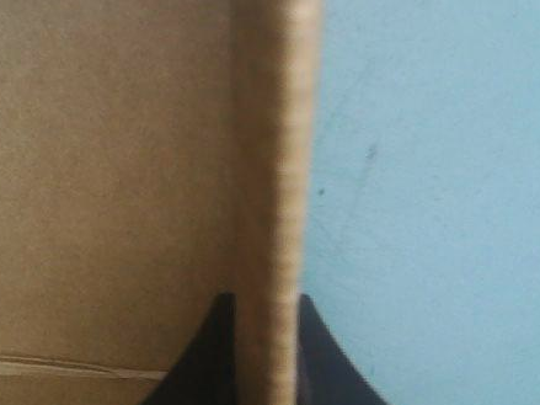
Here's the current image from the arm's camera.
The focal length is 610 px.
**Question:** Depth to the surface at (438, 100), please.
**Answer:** Approximately 36.0 cm.

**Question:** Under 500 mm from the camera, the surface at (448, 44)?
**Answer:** Yes.

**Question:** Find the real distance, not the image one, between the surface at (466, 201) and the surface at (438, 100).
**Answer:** Around 6.1 cm.

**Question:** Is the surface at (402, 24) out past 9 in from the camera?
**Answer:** Yes.

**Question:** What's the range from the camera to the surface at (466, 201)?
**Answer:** Roughly 35.6 cm from the viewpoint.

